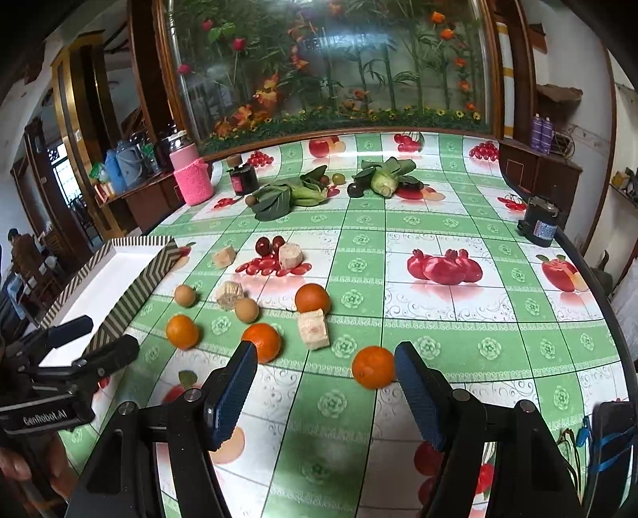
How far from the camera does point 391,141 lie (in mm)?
477

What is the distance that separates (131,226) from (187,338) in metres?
2.21

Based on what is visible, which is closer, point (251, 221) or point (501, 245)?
point (501, 245)

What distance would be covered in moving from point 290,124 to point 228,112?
380mm

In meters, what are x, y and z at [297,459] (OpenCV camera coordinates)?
(-0.015, 0.116, 0.131)

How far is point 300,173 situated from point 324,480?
1.868 feet

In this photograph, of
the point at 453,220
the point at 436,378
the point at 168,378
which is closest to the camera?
the point at 436,378

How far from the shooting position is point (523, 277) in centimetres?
21.2

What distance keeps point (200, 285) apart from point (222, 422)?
250mm

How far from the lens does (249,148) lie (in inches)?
44.77

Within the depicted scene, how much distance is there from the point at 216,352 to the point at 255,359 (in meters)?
0.12

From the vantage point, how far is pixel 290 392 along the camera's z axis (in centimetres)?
17.0

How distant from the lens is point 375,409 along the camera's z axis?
15.1 centimetres

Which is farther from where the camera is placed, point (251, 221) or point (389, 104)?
point (389, 104)

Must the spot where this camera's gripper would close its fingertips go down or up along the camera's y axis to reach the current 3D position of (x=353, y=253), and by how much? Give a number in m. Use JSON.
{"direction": "up", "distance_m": 0.071}

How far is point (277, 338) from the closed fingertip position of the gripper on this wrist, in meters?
0.07

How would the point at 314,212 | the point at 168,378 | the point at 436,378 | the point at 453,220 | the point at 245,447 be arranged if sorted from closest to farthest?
the point at 436,378 < the point at 245,447 < the point at 168,378 < the point at 453,220 < the point at 314,212

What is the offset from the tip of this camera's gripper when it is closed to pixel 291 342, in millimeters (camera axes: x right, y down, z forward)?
(-27, 14, 76)

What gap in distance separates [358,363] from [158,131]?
5.876 feet

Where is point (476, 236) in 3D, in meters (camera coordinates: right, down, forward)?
(0.206, -0.062, 0.276)

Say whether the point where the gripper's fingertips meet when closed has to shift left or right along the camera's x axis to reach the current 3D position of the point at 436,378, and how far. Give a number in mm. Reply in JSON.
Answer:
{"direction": "right", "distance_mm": 42}

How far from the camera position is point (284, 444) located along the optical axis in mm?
140

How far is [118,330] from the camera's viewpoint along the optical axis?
228 mm

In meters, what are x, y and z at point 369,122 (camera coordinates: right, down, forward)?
(0.247, -0.826, 1.045)

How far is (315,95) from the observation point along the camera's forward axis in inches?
39.79

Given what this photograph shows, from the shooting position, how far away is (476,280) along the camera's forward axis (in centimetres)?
22.3
